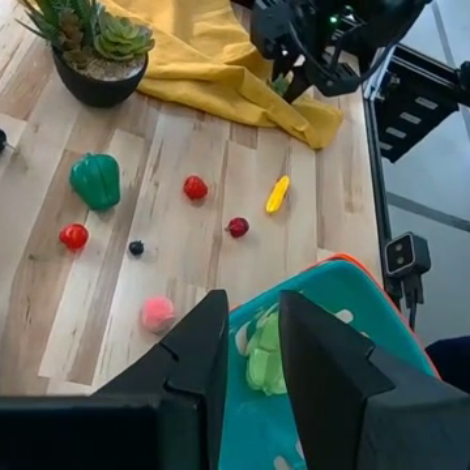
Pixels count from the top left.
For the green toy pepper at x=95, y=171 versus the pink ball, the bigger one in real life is the green toy pepper.
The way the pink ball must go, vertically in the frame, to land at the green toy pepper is up.
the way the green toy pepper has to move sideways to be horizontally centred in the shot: right.
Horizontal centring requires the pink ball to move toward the right.
